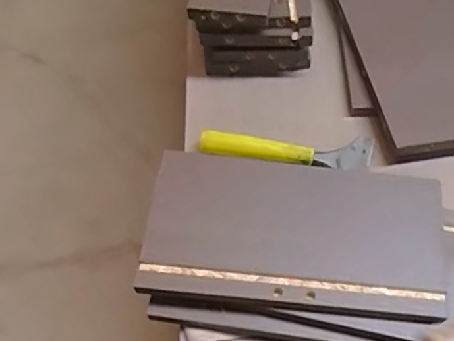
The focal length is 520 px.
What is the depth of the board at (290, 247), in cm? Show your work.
Edges: (145, 225), (446, 255)
Physical size ≈ 31.2 cm
Apparent size = √((446 - 145)² + (255 - 225)²) = 302 px
Distance from the camera = focal length × physical size / apparent size = 520 × 31.2 / 302 = 53.7 cm
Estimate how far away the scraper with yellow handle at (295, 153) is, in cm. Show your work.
Edges: (198, 146), (372, 154)
Physical size ≈ 21.6 cm
Apparent size = √((372 - 198)² + (154 - 146)²) = 174 px
Distance from the camera = focal length × physical size / apparent size = 520 × 21.6 / 174 = 64.6 cm
